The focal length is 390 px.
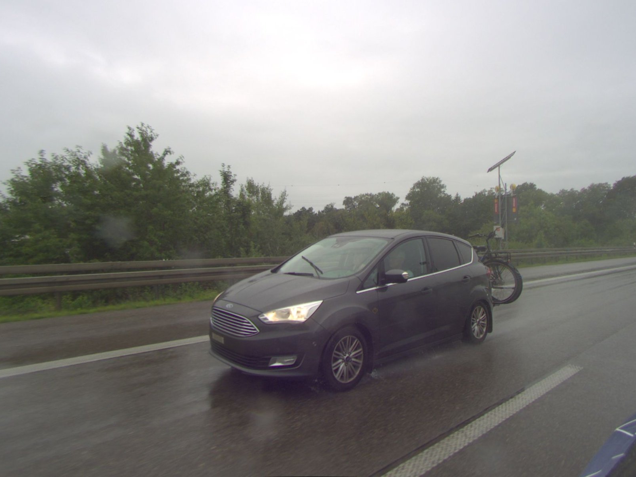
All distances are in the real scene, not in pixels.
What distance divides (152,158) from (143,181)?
3.01 feet

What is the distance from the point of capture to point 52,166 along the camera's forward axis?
1421 cm

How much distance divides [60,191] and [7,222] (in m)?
2.84

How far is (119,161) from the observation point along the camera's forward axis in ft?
46.9

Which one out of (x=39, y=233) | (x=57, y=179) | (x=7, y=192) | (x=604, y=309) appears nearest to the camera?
(x=604, y=309)

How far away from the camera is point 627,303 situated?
28.8 feet

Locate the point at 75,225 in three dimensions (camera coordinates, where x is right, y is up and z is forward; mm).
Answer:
(-8380, 435, 13542)

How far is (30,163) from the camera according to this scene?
1535cm

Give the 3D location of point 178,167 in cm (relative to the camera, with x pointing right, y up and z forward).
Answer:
(-545, 267, 1538)

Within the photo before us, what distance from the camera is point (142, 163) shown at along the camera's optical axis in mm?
13367

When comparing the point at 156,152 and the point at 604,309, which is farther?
the point at 156,152

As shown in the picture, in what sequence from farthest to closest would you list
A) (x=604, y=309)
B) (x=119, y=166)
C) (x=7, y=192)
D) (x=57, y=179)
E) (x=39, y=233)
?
(x=119, y=166)
(x=57, y=179)
(x=7, y=192)
(x=39, y=233)
(x=604, y=309)

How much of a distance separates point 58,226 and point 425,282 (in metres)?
13.5

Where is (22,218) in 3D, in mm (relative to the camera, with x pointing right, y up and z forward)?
(-9917, 645, 13106)

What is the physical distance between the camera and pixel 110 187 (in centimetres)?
1505

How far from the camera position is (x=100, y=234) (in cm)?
1622

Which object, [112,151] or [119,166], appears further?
[119,166]

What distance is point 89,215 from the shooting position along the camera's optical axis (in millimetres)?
13536

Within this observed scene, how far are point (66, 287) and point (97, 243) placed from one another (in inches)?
366

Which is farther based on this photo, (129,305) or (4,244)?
(4,244)

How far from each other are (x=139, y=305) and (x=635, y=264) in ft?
84.4

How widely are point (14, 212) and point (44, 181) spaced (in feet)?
6.08

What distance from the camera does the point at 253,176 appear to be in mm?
26123
